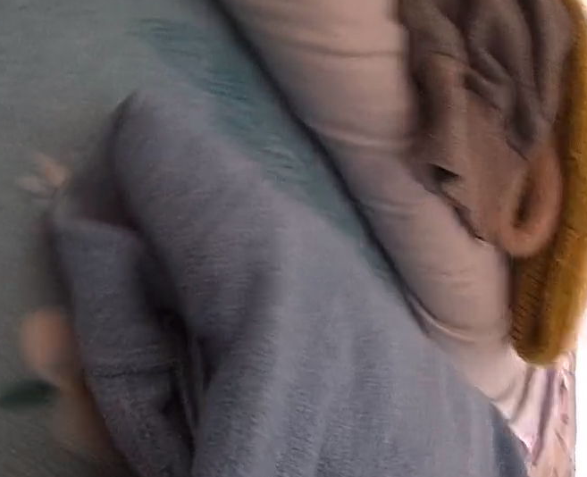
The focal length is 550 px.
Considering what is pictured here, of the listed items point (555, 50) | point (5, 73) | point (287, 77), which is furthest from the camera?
point (555, 50)

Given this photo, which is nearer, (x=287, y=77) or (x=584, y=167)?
(x=287, y=77)

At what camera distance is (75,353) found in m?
0.127

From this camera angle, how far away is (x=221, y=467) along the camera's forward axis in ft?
0.310

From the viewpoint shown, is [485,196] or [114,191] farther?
[485,196]

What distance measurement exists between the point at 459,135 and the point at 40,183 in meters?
0.165

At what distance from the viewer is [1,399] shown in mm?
109

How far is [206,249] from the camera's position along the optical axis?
0.120 metres

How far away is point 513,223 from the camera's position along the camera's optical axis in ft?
0.950

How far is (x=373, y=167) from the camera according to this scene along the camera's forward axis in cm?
22.5

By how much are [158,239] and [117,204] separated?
19 mm

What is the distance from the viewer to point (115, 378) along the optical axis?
117mm

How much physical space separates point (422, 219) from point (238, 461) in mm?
169

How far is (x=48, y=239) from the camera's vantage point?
126 mm

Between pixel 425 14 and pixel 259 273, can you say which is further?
pixel 425 14

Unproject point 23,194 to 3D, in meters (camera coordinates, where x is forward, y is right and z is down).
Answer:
(0.122, -0.063, -0.014)

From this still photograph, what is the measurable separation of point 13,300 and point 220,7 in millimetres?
125

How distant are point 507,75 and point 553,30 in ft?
0.170

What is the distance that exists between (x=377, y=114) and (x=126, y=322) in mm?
137

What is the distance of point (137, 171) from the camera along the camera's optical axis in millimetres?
127

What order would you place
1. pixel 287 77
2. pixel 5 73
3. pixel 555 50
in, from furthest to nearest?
pixel 555 50
pixel 287 77
pixel 5 73

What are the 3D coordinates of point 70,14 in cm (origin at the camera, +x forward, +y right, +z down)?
(13.0, -5.6, -6.4)

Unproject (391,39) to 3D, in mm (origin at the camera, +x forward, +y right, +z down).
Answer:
(211, 39, -82)
